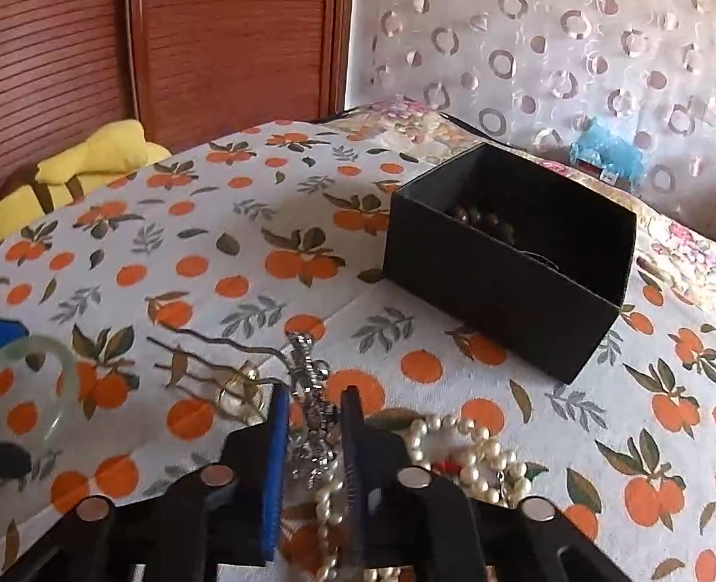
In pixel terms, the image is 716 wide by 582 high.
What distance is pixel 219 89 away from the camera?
2.976ft

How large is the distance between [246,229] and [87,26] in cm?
73.4

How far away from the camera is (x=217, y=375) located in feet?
0.583

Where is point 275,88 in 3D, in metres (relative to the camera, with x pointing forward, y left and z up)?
(1.073, 0.231, 0.599)

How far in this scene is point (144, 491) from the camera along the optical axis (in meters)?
0.130

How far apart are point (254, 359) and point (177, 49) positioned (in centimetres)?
87.8

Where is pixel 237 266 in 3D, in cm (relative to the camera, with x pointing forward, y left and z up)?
(23.7, 7.2, 1.5)

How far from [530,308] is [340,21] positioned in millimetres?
1325

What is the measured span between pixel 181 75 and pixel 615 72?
71.54 inches

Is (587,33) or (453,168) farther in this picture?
(587,33)

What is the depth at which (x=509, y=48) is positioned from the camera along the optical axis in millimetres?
1622

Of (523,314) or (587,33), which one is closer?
(523,314)

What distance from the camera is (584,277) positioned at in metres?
0.257

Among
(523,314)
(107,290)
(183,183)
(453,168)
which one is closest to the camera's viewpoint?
(523,314)

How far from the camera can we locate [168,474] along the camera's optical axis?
13.8 cm

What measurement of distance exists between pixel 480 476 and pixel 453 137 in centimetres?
132.7

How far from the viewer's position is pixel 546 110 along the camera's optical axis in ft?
5.596

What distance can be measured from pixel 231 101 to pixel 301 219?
866 millimetres

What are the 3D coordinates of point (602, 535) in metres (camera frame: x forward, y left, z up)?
(0.129, -0.110, -0.104)

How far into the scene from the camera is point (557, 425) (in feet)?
0.565

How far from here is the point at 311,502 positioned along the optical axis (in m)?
0.138

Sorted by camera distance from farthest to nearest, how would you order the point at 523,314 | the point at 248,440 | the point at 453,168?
the point at 453,168 > the point at 523,314 > the point at 248,440
